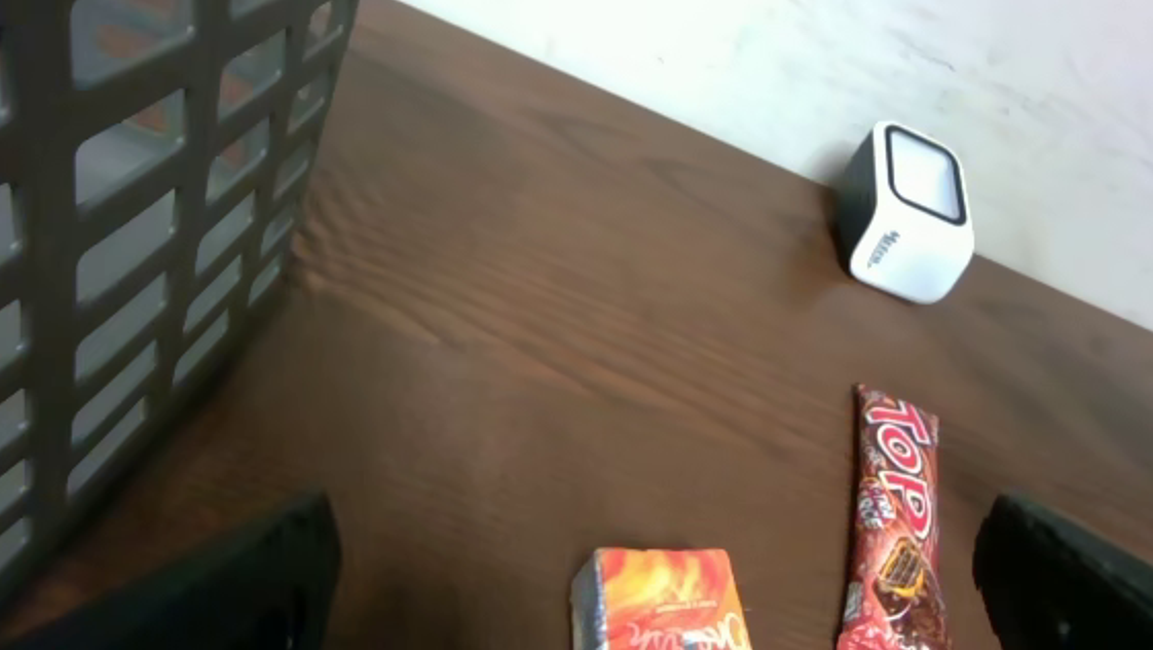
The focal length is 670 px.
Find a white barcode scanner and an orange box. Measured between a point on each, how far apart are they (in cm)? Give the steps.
White barcode scanner: pixel (905, 214), depth ~ 47.2 cm
Orange box: pixel (654, 597), depth ~ 21.6 cm
Offset in the image plane ~ 23.7 cm
Depth offset = 47.2 - 21.6 = 25.6 cm
Straight-line distance = sqrt(offset in the image plane**2 + depth offset**2) = sqrt(23.7**2 + 25.6**2) = 34.9 cm
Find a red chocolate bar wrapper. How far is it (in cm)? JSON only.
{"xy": [897, 632], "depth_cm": 26.6}
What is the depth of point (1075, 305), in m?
0.664
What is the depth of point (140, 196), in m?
0.116
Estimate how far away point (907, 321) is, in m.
0.488
